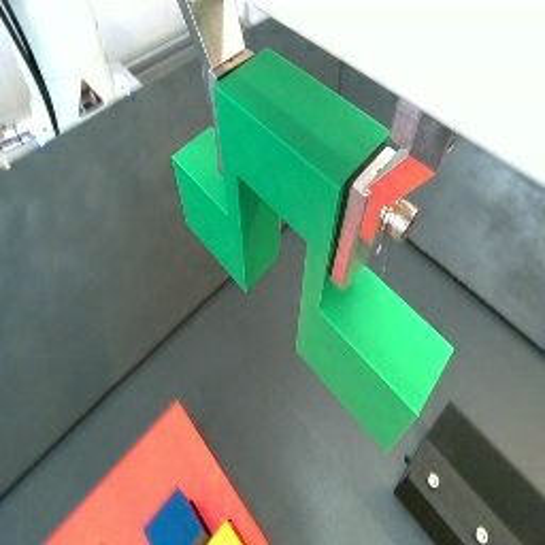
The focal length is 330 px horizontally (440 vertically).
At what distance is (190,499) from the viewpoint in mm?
286

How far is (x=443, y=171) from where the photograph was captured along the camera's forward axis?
437 mm

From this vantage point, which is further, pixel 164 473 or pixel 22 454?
pixel 22 454

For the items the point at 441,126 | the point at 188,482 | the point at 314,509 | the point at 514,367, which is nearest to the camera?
the point at 441,126

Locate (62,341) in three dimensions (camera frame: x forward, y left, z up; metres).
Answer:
(0.354, 0.218, -0.054)

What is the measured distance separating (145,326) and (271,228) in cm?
25.0

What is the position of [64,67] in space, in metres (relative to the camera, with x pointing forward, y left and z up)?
(0.421, 0.257, 0.199)

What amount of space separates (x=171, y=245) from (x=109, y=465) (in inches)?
7.66

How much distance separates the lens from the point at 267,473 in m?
0.346

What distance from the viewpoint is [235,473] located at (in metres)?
0.346

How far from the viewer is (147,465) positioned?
299 millimetres

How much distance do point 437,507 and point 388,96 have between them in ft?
1.279

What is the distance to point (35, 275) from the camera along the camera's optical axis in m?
0.339

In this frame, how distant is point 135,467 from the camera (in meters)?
0.298

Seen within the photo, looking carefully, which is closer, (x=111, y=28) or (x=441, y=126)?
(x=441, y=126)

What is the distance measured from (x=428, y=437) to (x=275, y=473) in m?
0.166

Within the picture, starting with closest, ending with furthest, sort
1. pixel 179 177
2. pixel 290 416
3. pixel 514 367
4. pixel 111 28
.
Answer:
pixel 179 177 → pixel 290 416 → pixel 514 367 → pixel 111 28

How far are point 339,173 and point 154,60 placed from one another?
784 mm

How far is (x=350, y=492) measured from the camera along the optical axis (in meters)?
0.337

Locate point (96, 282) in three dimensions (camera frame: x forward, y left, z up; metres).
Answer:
(0.369, 0.188, -0.006)

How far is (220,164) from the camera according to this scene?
17.5 cm

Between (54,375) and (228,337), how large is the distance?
0.631 ft

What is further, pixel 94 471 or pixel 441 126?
pixel 94 471
